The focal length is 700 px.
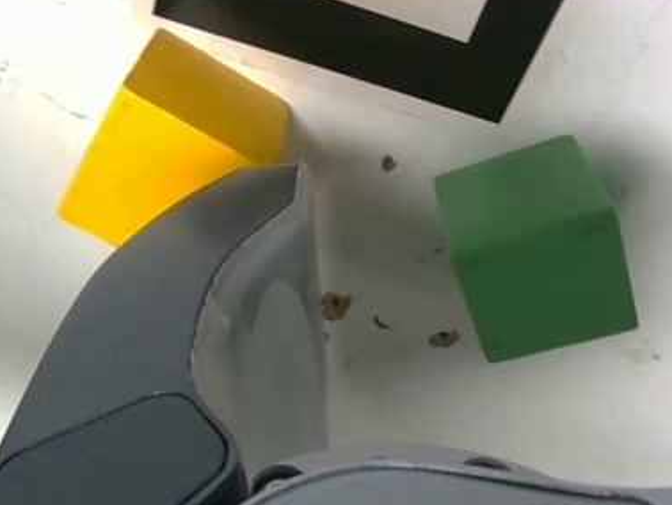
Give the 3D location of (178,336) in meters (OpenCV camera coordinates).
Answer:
(-0.019, 0.010, 0.082)

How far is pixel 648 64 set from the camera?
182 mm

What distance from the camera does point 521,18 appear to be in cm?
17.5

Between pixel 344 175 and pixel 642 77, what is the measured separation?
0.274 ft

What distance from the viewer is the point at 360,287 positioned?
8.89 inches

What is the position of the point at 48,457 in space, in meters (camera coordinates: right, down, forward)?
(-0.029, 0.021, 0.070)

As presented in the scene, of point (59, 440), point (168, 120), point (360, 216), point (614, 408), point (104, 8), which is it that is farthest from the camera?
point (614, 408)

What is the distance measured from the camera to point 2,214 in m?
0.21

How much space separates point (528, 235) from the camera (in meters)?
0.17

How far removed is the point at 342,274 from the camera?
0.22 metres

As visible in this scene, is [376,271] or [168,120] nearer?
[168,120]

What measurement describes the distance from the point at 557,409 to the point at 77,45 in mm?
202

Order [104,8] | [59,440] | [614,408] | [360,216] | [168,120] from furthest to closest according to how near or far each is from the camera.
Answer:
[614,408] → [360,216] → [104,8] → [168,120] → [59,440]

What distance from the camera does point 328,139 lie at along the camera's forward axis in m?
0.20

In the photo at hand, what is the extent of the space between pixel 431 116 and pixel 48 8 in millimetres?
105

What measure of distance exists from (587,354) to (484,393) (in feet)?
0.12

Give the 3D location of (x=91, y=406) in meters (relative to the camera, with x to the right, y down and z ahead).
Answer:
(-0.027, 0.017, 0.075)

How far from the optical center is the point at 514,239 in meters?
0.17

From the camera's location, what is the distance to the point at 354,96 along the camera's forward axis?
188 mm

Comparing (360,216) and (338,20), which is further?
(360,216)

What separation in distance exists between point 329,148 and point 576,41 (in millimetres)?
70

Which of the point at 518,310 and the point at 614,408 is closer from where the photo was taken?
the point at 518,310

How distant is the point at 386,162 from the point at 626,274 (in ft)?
0.23
